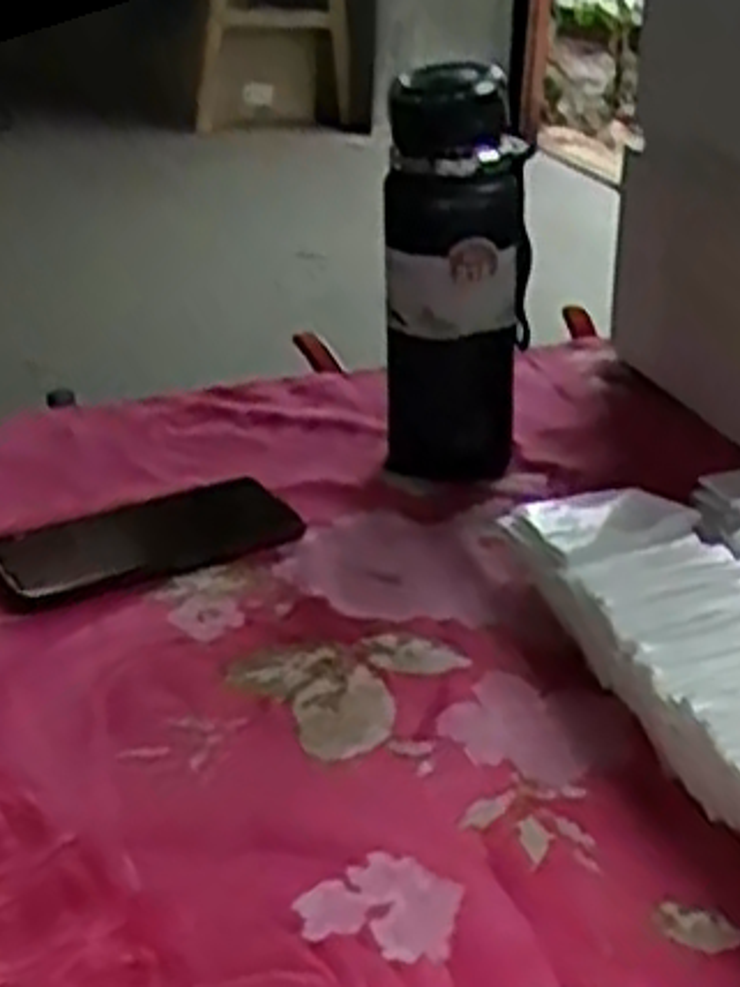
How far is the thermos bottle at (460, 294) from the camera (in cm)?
82.0
